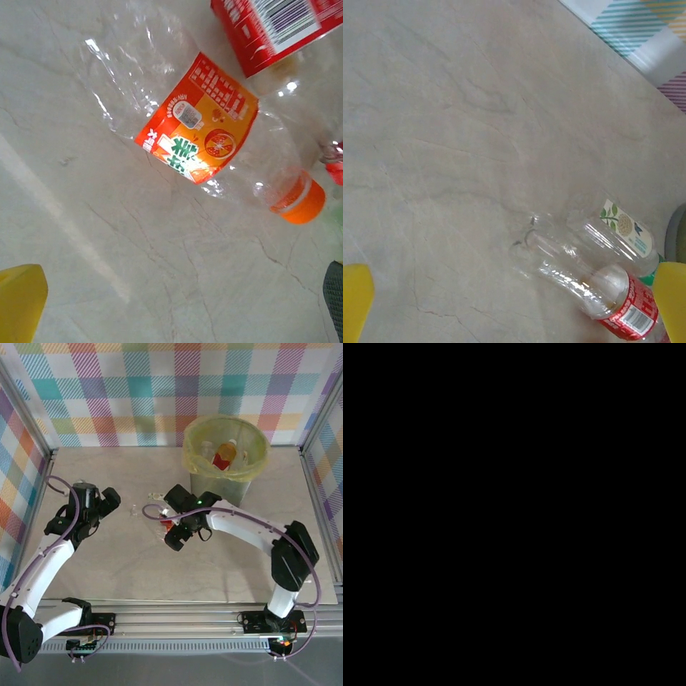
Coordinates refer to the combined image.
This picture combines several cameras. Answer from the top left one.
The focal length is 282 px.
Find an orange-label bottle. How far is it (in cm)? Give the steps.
Pixel: (198, 136)
Opposite edges: (171, 166), (234, 81)
Size in the image = √((234 − 171)² + (166 − 81)²) = 106 px
Actual size ≈ 5.3 cm
Distance from the camera = focal length × actual size ÷ size in the image = 282 × 5.3 ÷ 106 = 14.1 cm
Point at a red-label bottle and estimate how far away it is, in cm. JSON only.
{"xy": [277, 29], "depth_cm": 12.2}
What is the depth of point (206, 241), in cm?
19.5
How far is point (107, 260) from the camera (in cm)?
19.2
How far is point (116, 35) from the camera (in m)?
0.13
